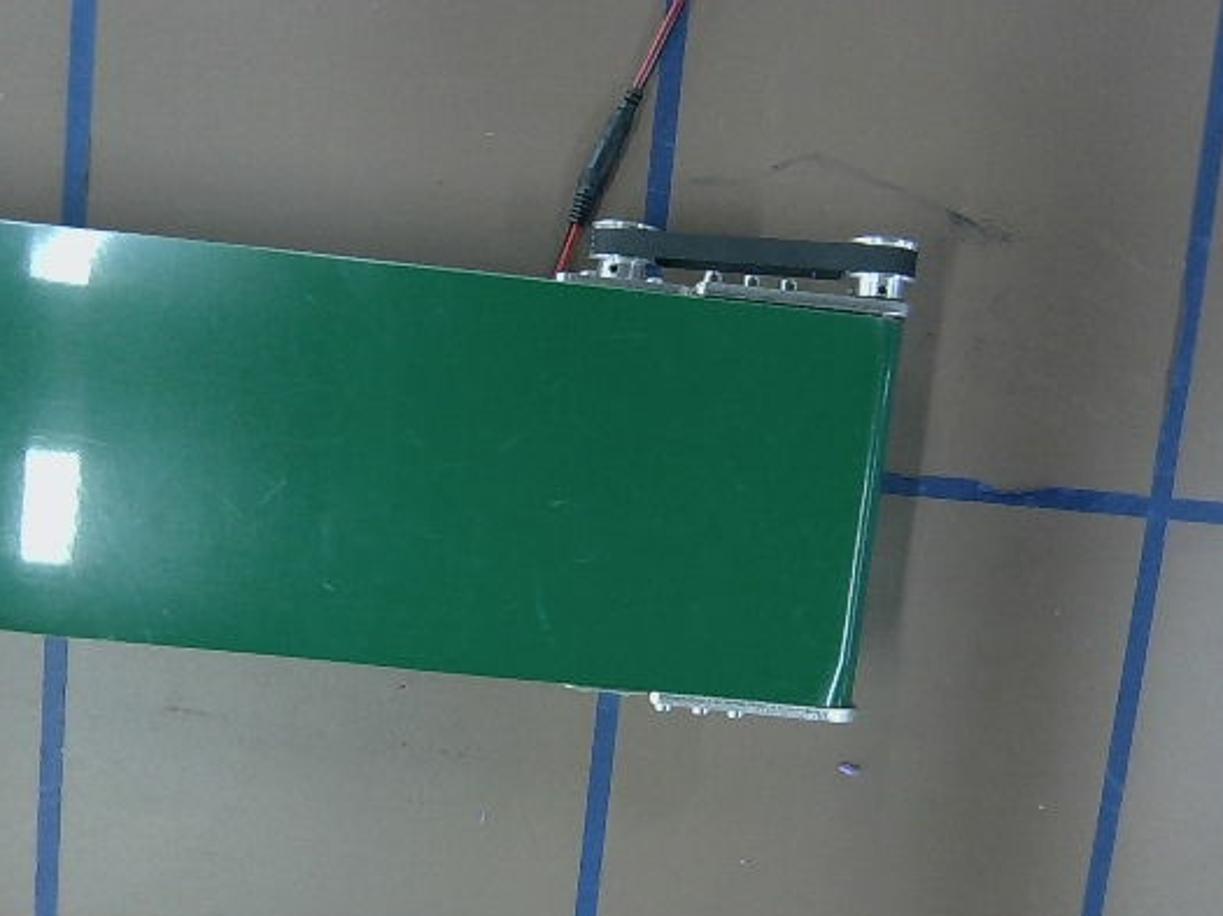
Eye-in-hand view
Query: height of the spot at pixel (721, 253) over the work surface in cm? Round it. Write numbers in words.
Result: Six centimetres
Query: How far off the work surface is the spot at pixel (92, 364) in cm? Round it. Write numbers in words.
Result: Seven centimetres
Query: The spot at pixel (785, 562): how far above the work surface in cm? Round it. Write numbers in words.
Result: Seven centimetres
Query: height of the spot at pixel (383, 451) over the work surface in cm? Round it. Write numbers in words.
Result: Seven centimetres
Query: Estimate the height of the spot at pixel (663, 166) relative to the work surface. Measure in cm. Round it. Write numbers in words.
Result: Zero centimetres
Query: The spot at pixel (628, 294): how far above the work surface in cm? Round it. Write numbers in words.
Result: Seven centimetres
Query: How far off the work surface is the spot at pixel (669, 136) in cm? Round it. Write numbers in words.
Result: Zero centimetres
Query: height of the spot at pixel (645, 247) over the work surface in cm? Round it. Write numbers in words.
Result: Five centimetres
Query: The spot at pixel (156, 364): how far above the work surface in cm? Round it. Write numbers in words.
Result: Seven centimetres
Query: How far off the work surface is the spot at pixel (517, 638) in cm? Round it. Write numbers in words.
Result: Seven centimetres
